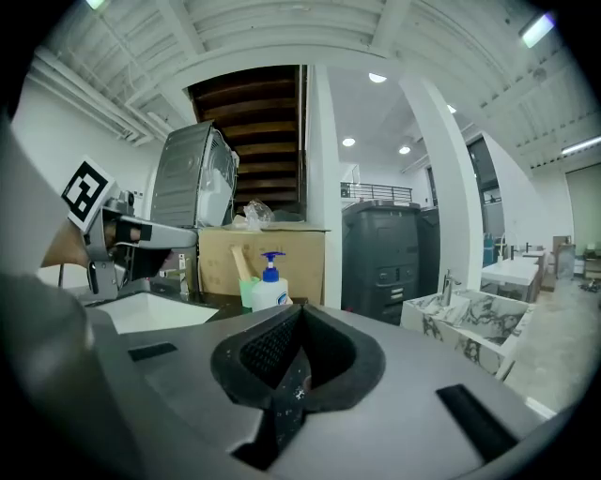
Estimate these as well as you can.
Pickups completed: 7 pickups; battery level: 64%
Compute the depth of the surface at [402, 220] in camera coordinates. 0.856 metres
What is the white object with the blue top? A pump bottle
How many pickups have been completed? 7 pickups have been completed.
Work out which of the surface at [275, 174] and the surface at [318, 131] is closer to the camera. the surface at [318, 131]
Of the bottle at [270, 286] and the surface at [238, 262], is the latter farther from the camera? yes
1.9 metres: is the surface at [194, 168] farther than that from the camera? no
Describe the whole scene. The camera looks past a dark gripper into a bright room with white walls and a high ceiling with exposed beams. A cardboard box stands in the middle with the underside of wooden stairs above it, and a black-and-white square marker is on the left. To the right are tall dark bins, a white pillar, a marbled basin with a faucet, and a long open area with tables.
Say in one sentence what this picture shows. A wide-angle view from a gripper shows a white-walled indoor space with a cardboard box, a pump bottle, large dark bins and a marbled basin.
